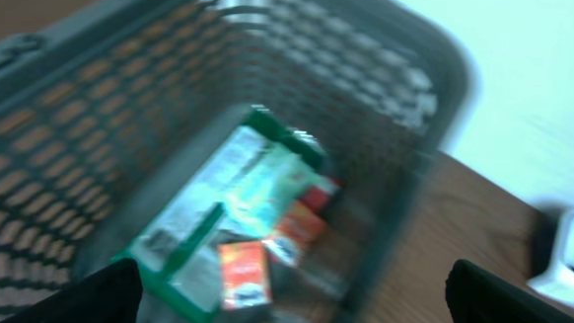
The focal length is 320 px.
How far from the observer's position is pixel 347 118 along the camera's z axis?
443 mm

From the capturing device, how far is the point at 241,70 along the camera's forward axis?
0.475 metres

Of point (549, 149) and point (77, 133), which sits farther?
point (549, 149)

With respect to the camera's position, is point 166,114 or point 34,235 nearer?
point 34,235

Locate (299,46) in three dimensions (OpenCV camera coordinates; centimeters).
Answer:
(1.6, -14.6, 40.9)

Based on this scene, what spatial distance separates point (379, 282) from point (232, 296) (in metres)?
0.226

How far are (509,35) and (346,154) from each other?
0.846 feet

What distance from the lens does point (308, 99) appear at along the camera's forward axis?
18.25 inches

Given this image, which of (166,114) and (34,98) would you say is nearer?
(34,98)

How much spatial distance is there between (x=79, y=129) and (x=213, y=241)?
0.663 ft

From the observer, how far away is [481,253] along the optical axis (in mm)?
516

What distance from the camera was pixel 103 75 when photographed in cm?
29.2

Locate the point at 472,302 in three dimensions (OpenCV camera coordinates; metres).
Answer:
(0.049, 0.037, 0.082)

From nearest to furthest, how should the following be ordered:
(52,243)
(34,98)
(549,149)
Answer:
(34,98)
(52,243)
(549,149)

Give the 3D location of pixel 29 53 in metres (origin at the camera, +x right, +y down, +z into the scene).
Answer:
(-0.188, -0.078, 0.234)

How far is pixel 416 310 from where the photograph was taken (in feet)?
1.502

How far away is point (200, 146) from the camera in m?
0.487

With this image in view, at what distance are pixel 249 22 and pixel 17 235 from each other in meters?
0.337

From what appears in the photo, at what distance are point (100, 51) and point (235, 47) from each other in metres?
0.195

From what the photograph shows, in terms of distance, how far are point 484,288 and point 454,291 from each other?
0.052ft

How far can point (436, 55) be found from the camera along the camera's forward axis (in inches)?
12.27

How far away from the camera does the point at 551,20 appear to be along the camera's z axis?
0.367m

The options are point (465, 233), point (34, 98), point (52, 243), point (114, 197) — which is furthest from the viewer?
point (465, 233)
